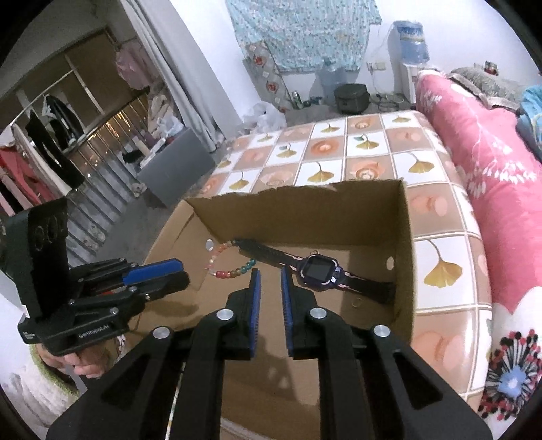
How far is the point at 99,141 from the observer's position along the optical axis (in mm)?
1711

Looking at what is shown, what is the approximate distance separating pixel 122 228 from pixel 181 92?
1484mm

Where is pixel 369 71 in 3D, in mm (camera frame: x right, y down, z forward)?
(905, -1370, 1338)

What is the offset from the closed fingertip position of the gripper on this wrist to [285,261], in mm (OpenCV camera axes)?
(21, 15, 155)

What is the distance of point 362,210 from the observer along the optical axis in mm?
208

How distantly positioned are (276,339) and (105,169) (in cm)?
266.5

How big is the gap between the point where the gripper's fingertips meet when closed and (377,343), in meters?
0.08

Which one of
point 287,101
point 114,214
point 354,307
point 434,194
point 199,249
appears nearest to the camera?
point 354,307

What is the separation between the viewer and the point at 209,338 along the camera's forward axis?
0.213 feet

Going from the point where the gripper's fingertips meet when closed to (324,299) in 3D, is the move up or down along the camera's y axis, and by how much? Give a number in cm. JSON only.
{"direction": "down", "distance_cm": 5.6}

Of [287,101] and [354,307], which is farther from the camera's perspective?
[287,101]

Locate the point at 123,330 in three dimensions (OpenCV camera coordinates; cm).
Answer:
(-10.1, 7.4, 10.4)

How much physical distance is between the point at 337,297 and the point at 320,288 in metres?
0.02

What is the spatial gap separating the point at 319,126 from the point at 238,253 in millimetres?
414

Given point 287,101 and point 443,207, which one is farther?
point 287,101

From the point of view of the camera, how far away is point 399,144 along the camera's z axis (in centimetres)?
34.3

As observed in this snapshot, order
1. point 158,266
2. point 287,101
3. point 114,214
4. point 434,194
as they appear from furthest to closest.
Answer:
point 114,214, point 287,101, point 434,194, point 158,266

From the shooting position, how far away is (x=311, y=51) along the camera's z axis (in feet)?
4.52

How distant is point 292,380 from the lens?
0.616 ft

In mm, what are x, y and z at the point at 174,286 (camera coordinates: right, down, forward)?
(-78, 51, 154)

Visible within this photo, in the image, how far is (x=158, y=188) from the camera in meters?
1.44

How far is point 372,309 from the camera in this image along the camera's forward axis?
20.4 cm

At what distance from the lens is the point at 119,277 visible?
15.9 cm

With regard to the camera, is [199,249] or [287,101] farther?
[287,101]

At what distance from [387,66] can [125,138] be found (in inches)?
116.85

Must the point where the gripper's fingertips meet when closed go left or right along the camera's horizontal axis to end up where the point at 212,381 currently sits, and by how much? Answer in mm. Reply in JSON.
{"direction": "left", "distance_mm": 18}

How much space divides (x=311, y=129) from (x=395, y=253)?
1.406 ft
